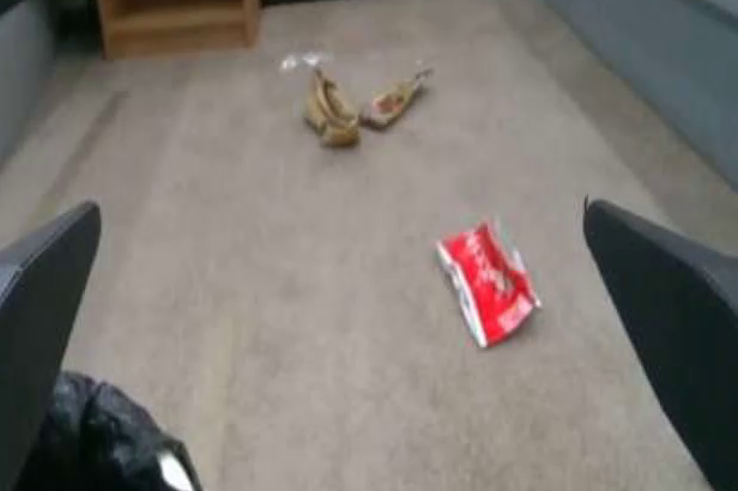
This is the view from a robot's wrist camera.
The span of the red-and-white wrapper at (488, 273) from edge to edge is 3.2 in.
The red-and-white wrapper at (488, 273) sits 28.9 in from the camera.
